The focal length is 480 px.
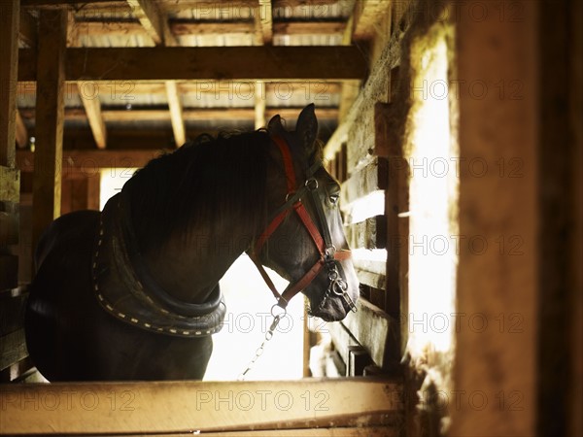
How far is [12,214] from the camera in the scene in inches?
90.0

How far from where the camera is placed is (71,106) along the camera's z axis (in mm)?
6289

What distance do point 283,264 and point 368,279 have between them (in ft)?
2.19

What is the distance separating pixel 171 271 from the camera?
188 centimetres

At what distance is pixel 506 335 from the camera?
952 millimetres

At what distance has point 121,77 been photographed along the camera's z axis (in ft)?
12.3

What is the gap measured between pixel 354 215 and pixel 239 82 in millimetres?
1497

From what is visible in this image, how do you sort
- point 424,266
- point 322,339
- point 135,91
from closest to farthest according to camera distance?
point 424,266
point 322,339
point 135,91

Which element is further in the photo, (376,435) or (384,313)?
(384,313)

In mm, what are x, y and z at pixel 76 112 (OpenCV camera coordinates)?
(-2830, -1399, 6320)

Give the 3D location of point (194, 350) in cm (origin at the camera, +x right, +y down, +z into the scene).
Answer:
(-41, 55, 202)

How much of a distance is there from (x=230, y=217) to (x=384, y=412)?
896 mm

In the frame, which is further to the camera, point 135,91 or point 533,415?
point 135,91

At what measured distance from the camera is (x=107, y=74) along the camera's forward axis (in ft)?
12.3

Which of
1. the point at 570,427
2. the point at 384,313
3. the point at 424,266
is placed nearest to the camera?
the point at 570,427

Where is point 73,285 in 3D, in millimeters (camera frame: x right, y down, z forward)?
(-898, 274, 1979)

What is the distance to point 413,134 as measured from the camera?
135 centimetres

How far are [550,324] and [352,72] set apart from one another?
310 cm

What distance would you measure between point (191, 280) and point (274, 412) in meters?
0.69

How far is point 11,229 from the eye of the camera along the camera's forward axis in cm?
230

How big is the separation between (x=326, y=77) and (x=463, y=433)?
3.12 m

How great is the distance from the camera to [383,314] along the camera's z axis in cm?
182

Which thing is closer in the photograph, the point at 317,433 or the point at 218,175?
the point at 317,433
